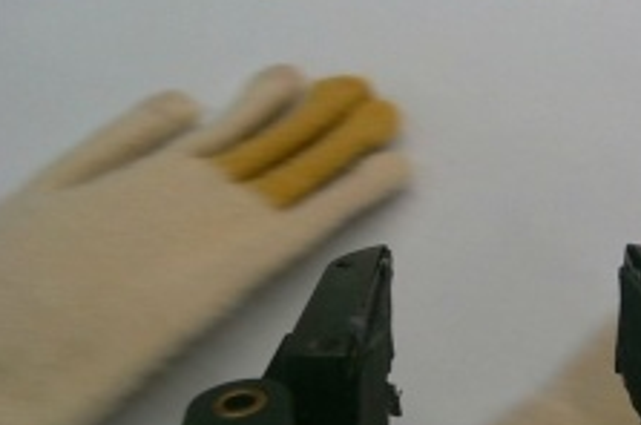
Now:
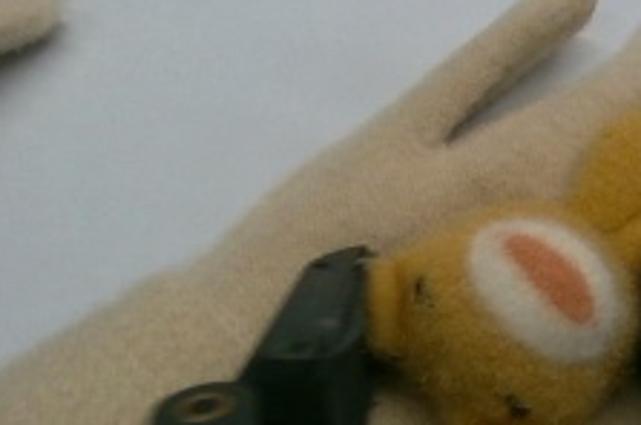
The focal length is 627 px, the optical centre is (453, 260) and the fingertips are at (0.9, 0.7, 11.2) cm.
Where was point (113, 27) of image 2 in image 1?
[446, 179]
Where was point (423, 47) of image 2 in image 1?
out of view
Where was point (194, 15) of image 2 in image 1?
[503, 176]
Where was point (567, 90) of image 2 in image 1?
out of view
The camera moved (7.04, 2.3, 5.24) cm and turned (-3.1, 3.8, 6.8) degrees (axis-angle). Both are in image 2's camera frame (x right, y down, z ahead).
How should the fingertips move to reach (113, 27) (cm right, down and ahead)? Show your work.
Same point in image 1: (446, 179)
Lens distortion: small
Without the rotation = (446, 179) rotated by (3.1, -3.8, -6.8) degrees = (392, 148)
Shift in x = 392 - 113 = 279 px
Pixels from centre = 392 - 453 = -61 px
Depth = (focal length * move right - pixels from centre * move ahead) / shift = (627 * 7.04 - (-61) * 5.24) / 279 = (4414.08 - (-319.64)) / 279 = 4733.72 / 279 = 17.0 cm
Right of the camera = (x - centre x) * depth / focal length = (113 - 453) * 17.0 / 627 = -9.2 cm
Down from the camera = (y - centre y) * depth / focal length = (27 - 260) * 17.0 / 627 = -6.3 cm
From the fingertips = (right, down, depth) - fingertips = (-9.2, -6.3, 17.0) - (0.9, 0.7, 11.2) = (-10.1, -7.0, 5.8) cm
Between the fingers? no
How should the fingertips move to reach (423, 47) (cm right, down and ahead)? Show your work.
Same point in image 1: out of view, so can't triangulate
Depth by eye ≈ 16.5 cm
Right of the camera = (x - centre x) * depth / focal length = (423 - 453) * 16.5 / 627 = -0.8 cm
Down from the camera = (y - centre y) * depth / focal length = (47 - 260) * 16.5 / 627 = -5.6 cm
From the fingertips = (right, down, depth) - fingertips = (-0.8, -5.6, 16.5) - (0.9, 0.7, 11.2) = (-1.7, -6.3, 5.3) cm
Between the fingers? no
